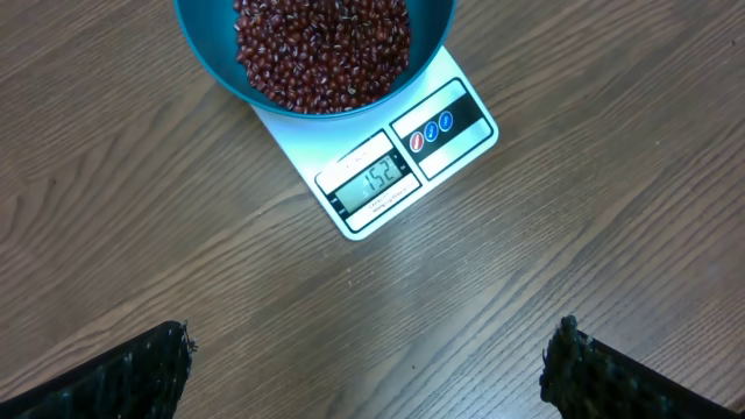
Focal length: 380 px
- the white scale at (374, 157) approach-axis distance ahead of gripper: 8.6 inches.
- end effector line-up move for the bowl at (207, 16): 4.3 inches left; 3.1 inches up.
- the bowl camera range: 9.7 inches.
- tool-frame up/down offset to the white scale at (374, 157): 0.9 inches down.
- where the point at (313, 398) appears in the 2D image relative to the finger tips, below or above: Below.
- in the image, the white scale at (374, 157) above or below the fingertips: Above.
